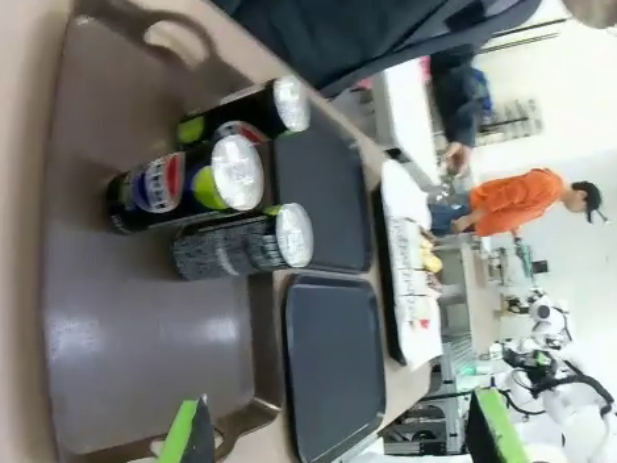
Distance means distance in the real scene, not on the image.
Pixel x=529, y=78 is how far from pixel x=559, y=144? Use a full sentence. Pixel x=529, y=78 lies at a distance from pixel x=559, y=144 of about 690 millimeters.
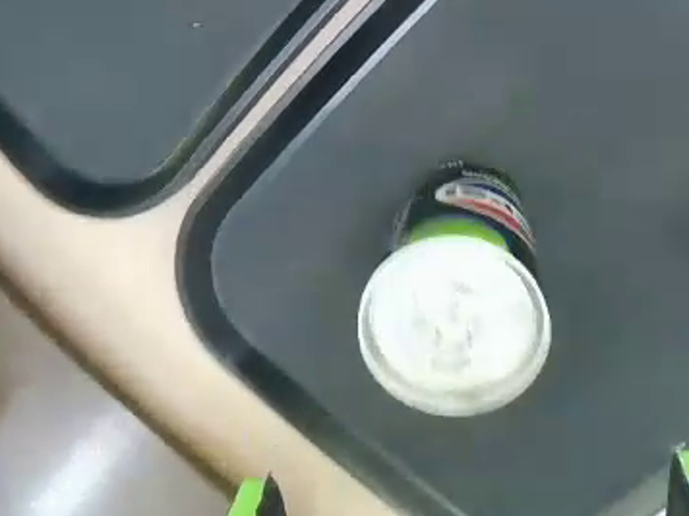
Pixel x=666, y=103 is how far from pixel x=55, y=130? Use a full sentence. Pixel x=666, y=103 lies at a distance from pixel x=55, y=130 of about 272 millimeters.
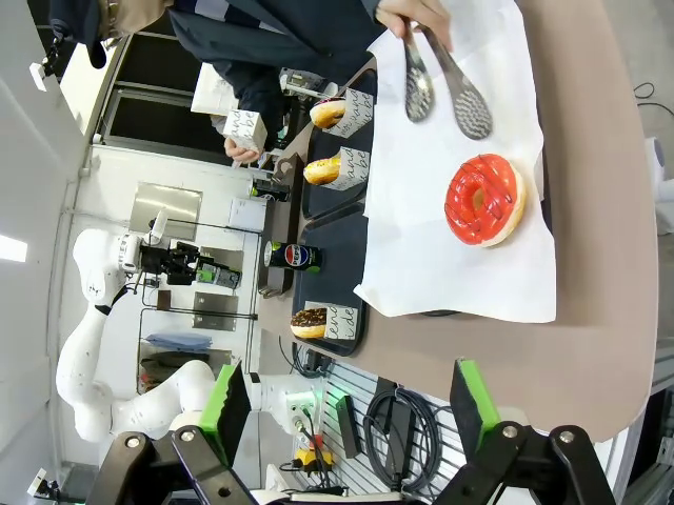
Pixel x=85, y=125 is how far from pixel x=118, y=382? Use a full sentence. Pixel x=85, y=125 lies at a distance from pixel x=118, y=382 of about 2474 millimeters.
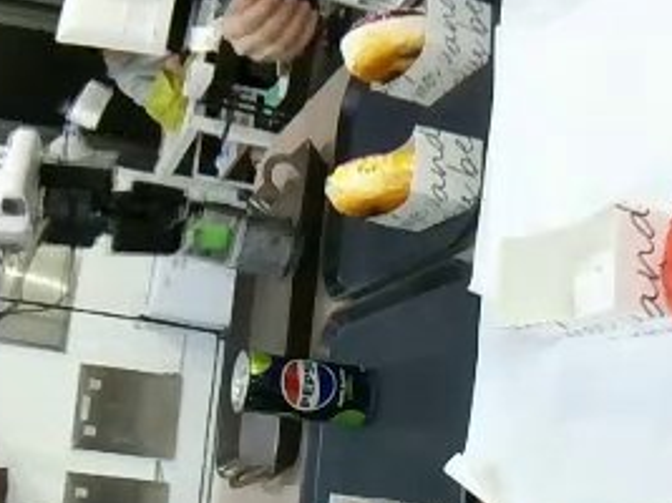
Pixel x=242, y=242 is how far from pixel x=177, y=464? Use a full sentence. Pixel x=242, y=242 lies at a distance from pixel x=177, y=464 of about 2942 millimeters.
